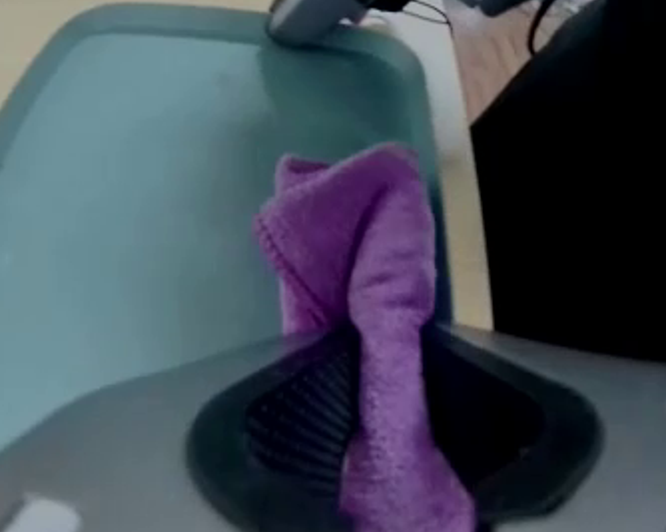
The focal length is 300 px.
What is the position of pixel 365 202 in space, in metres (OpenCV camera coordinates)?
(0.013, -0.025, 0.115)

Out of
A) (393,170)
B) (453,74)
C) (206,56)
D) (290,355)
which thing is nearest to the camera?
(290,355)

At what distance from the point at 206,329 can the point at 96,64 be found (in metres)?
0.167

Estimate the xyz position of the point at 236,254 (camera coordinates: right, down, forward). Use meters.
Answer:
(-0.040, -0.004, 0.126)

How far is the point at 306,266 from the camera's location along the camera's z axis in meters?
0.120

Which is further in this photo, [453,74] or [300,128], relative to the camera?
[453,74]

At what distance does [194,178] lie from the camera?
0.423 feet

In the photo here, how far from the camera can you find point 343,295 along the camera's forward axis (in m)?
0.123

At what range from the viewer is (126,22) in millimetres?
133

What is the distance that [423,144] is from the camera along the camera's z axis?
14.5cm

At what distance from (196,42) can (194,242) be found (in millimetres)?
127

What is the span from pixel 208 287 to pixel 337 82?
0.129 m

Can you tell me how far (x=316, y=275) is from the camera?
0.396 ft

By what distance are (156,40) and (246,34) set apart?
2.31 inches

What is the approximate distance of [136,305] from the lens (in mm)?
115

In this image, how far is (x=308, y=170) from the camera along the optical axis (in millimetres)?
124

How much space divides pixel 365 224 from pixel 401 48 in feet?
0.420

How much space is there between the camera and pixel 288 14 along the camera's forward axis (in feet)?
0.407

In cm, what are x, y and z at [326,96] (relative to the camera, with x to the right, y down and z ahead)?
(-0.5, -9.3, 14.8)

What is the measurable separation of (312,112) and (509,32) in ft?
6.272

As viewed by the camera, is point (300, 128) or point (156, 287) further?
point (300, 128)

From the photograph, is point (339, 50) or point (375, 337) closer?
point (375, 337)

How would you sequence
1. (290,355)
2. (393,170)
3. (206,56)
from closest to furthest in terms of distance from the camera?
(290,355)
(393,170)
(206,56)
